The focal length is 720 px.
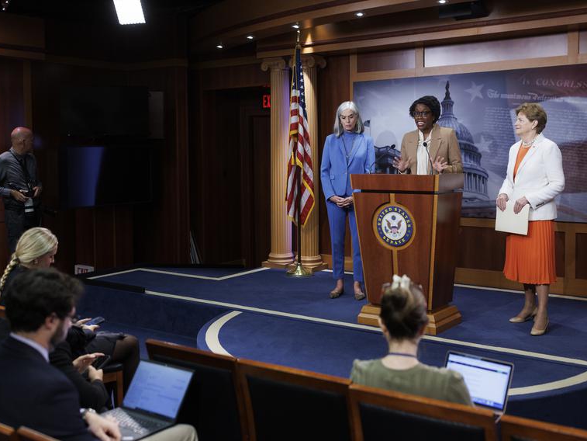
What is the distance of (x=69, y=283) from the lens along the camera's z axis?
93.3 inches

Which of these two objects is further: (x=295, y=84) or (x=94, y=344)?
(x=295, y=84)

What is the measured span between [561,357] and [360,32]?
3913 millimetres

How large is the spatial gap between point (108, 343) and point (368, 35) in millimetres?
4268

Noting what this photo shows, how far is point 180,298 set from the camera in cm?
603

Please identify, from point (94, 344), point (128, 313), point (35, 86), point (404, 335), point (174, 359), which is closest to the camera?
point (404, 335)

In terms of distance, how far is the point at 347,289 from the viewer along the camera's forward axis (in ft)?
21.0

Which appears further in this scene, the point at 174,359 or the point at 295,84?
the point at 295,84

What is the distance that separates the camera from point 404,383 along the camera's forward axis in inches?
85.7

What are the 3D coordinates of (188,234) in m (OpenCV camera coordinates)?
(-1.29, 0.17, 8.93)

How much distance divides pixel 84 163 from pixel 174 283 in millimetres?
2206

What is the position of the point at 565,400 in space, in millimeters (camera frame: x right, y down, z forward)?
(1378, 909, 3624)

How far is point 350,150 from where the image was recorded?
579 cm

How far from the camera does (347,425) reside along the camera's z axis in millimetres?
2319

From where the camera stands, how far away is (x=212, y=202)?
9.13 metres

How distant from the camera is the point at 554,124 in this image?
19.8ft

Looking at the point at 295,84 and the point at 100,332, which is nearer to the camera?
the point at 100,332

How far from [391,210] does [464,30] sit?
238 cm

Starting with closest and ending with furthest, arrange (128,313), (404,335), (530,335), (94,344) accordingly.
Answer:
(404,335) → (94,344) → (530,335) → (128,313)

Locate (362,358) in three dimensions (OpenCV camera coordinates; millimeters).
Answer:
(412, 821, 4293)

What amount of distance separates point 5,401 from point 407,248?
3005 mm

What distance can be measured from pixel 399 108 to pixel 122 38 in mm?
4009

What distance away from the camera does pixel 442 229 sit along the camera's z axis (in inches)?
184
